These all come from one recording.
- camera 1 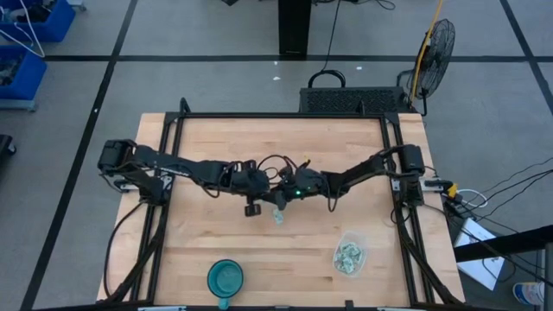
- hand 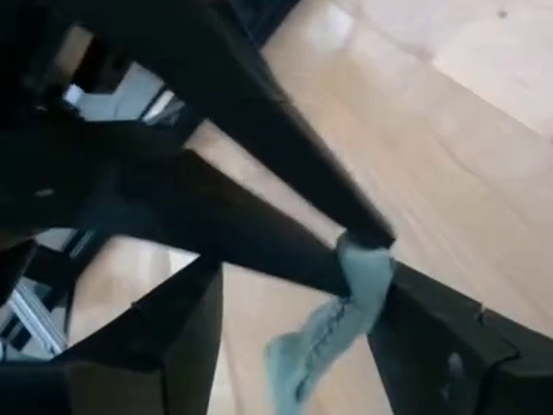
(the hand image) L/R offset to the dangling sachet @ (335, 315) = right 0.7 cm
